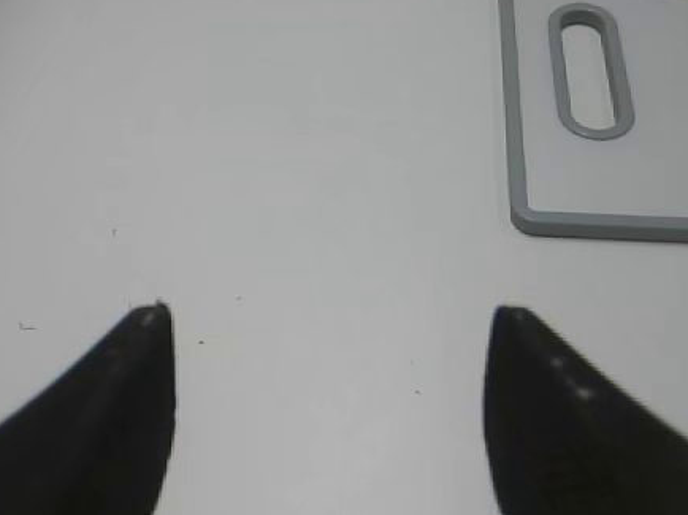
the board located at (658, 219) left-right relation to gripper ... right
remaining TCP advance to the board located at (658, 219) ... 25.0 centimeters
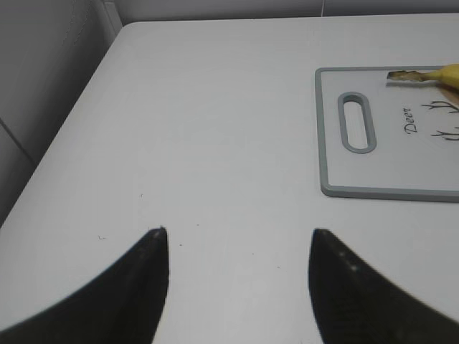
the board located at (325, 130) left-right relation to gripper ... right
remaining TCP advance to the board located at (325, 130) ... 34.0 centimeters
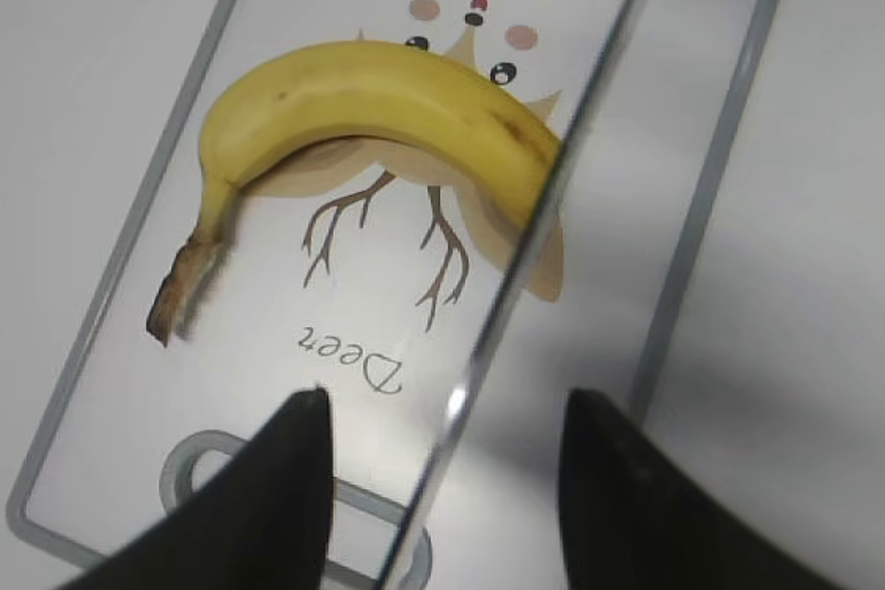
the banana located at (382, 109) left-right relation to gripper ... left
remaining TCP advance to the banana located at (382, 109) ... 18.7 centimeters
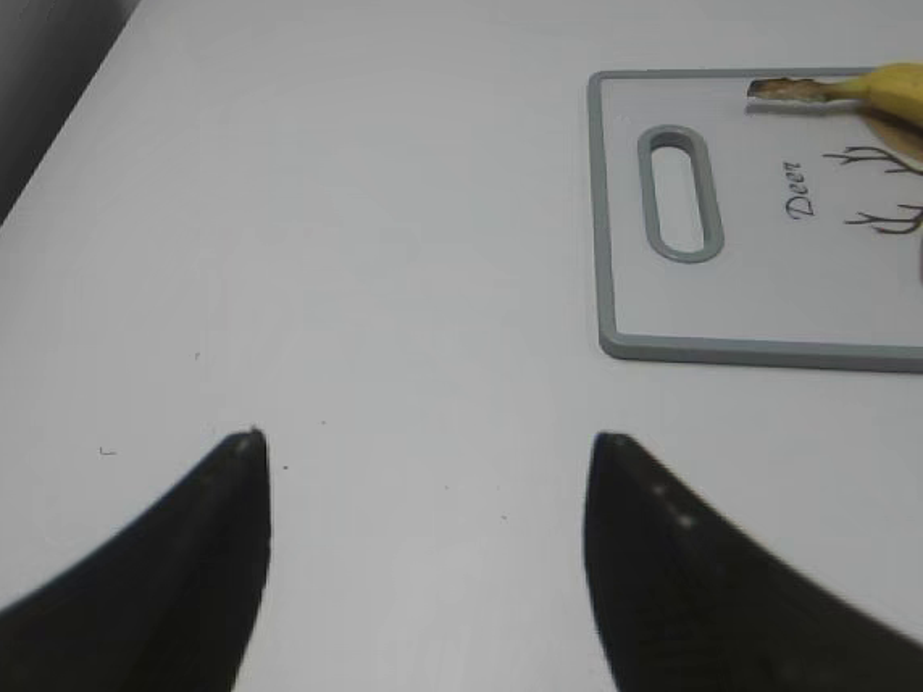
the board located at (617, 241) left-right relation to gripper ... right
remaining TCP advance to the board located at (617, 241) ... 32.1 centimeters
